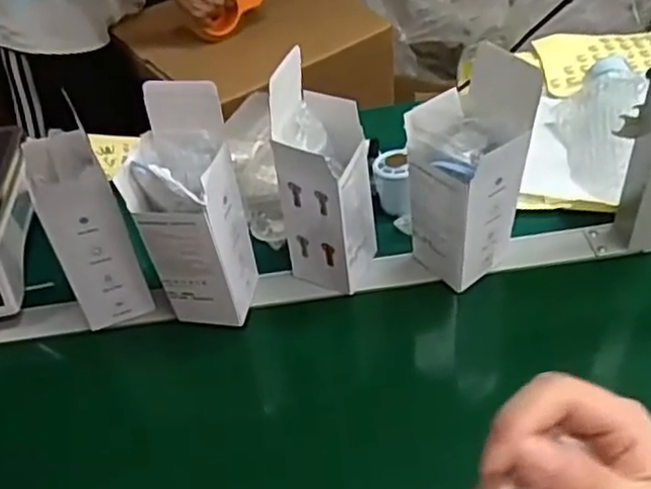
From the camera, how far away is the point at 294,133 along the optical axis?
63.7cm

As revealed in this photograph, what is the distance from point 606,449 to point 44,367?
0.909 metres

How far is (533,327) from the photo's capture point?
0.830 m

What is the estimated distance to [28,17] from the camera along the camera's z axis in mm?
1063

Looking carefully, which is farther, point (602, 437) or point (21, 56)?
point (21, 56)

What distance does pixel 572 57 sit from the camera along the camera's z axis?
3.052ft

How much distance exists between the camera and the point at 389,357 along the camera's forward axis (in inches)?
33.06

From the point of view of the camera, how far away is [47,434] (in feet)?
3.287

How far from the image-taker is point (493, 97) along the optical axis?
0.615 metres

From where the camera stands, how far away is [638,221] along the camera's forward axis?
2.333 ft

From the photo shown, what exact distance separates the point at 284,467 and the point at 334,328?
6.79 inches

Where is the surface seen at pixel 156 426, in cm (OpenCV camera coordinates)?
(-19.0, 20.5, 78.5)

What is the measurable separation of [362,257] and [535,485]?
50.9 centimetres

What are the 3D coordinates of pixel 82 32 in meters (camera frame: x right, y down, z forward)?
(-0.402, -0.350, 1.155)

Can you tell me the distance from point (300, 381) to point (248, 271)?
6.94 inches

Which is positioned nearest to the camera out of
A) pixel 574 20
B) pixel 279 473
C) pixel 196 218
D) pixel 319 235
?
pixel 196 218

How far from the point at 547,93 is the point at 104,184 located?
0.574 m

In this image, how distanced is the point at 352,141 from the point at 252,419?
35.4 cm

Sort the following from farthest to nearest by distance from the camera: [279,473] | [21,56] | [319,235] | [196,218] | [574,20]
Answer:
[574,20]
[21,56]
[279,473]
[319,235]
[196,218]

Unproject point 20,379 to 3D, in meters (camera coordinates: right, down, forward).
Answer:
(-0.429, 0.190, 0.982)

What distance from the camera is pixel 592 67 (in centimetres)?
88.8

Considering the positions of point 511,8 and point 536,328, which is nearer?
point 536,328

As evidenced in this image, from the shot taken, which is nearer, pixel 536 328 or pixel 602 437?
pixel 602 437
